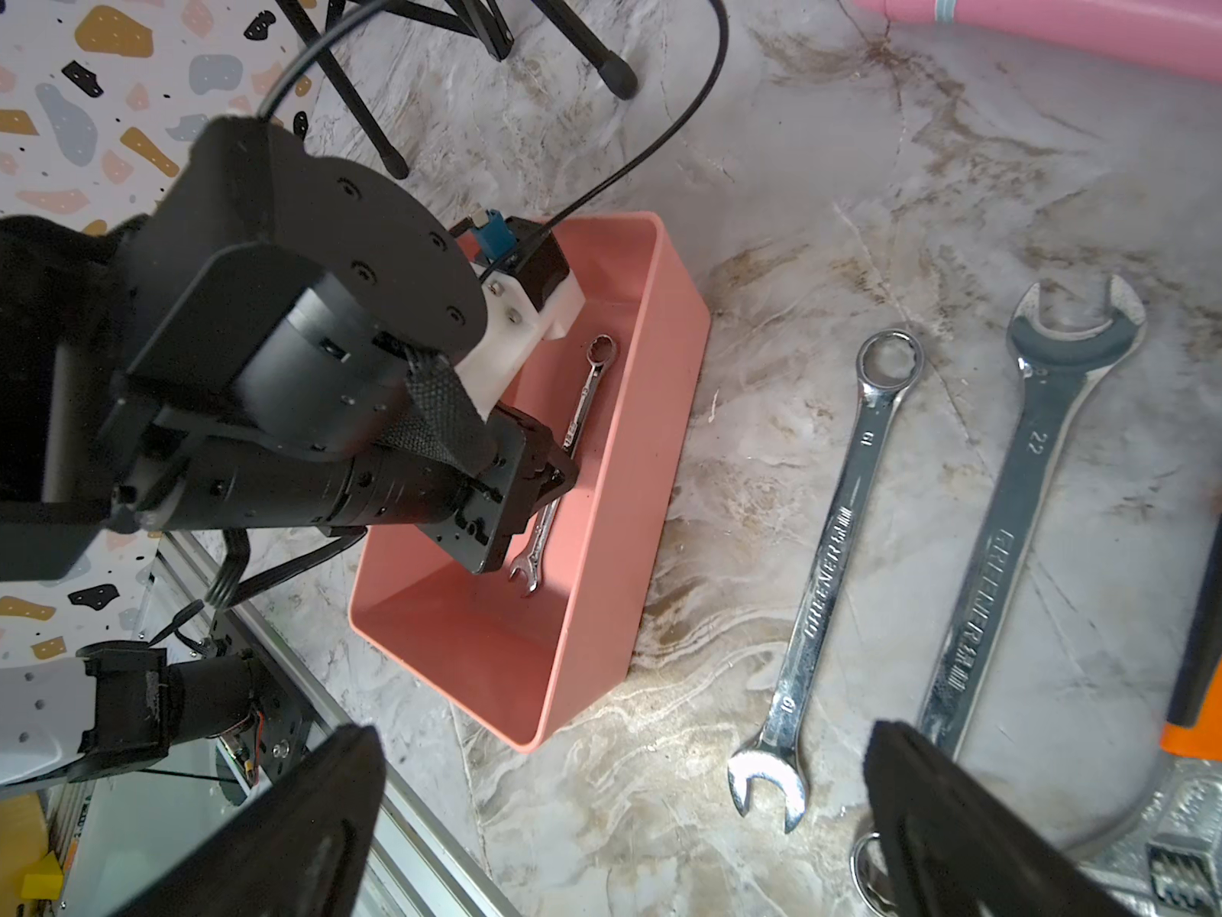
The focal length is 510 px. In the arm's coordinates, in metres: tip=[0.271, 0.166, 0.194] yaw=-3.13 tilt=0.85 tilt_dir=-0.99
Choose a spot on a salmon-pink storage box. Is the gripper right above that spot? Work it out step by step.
Salmon-pink storage box: at (472, 657)
Where the gripper would land: (827, 649)
Gap right in the image ≈ -0.193 m
Gap up in the image ≈ -0.013 m
Image right, in the arm's axes = (cos(yaw), sin(yaw)) = (cos(-3.13), sin(-3.13)) = (-1.000, -0.012)
Image up, in the arm's axes = (-sin(yaw), cos(yaw)) = (0.012, -1.000)
Move = gap right × image right + gap up × image up = -0.193 × (-1.000, -0.012) + (-0.013) × (0.012, -1.000) = (0.193, 0.015) m
New position = tip + move = (0.271, 0.166) + (0.193, 0.015) = (0.464, 0.181) m
Length of the move = √(0.193² + 0.015²) = 0.194 m
Lined up (within 0.02 m)? 0.194 ≥ 0.02, so no
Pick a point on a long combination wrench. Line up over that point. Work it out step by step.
Long combination wrench: at (1062, 361)
Where the gripper would land: (827, 649)
Gap right in the image ≈ 0.102 m
Gap up in the image ≈ 0.112 m
Image right, in the arm's axes = (cos(yaw), sin(yaw)) = (cos(-3.13), sin(-3.13)) = (-1.000, -0.012)
Image up, in the arm's axes = (-sin(yaw), cos(yaw)) = (0.012, -1.000)
Move = gap right × image right + gap up × image up = 0.102 × (-1.000, -0.012) + 0.112 × (0.012, -1.000) = (-0.101, -0.113) m
New position = tip + move = (0.271, 0.166) + (-0.101, -0.113) = (0.170, 0.053) m
Length of the move = √((-0.101)² + (-0.113)²) = 0.152 m
Lined up before the move (within 0.02 m)? 0.152 ≥ 0.02, so no
